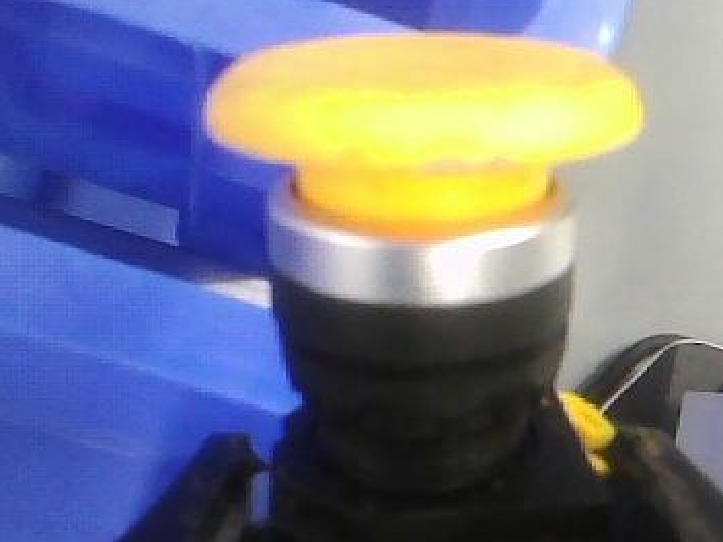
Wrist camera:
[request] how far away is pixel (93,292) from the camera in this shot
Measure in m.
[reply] In camera coordinates, pixel (93,292) has a depth of 0.15 metres.
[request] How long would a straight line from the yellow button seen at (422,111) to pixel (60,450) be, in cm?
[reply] The distance of the yellow button seen at (422,111) from pixel (60,450) is about 24 centimetres.
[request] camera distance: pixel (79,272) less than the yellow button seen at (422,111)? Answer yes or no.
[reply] No
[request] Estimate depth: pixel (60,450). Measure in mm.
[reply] The z-distance from the camera to pixel (60,450) is 296 millimetres.
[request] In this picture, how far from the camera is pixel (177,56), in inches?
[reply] The camera is separated from pixel (177,56) by 7 inches.
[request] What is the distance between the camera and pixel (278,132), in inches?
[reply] Seen from the camera, pixel (278,132) lies at a depth of 3 inches.
